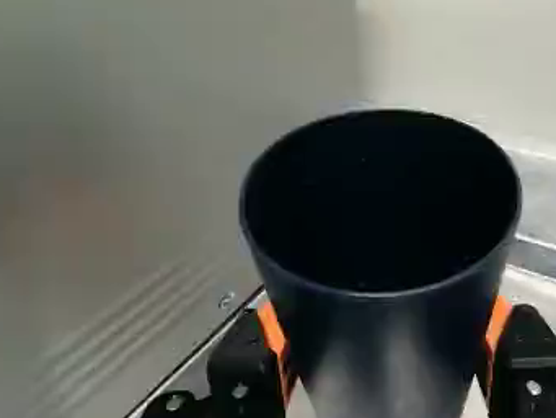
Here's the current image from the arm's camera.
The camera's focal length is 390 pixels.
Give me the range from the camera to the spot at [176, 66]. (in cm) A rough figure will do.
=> Roughly 20 centimeters from the viewpoint.
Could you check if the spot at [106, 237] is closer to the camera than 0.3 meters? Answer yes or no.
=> yes
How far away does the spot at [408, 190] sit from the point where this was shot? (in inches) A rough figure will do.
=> Looks like 6 inches.
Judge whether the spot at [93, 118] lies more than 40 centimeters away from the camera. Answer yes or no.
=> no
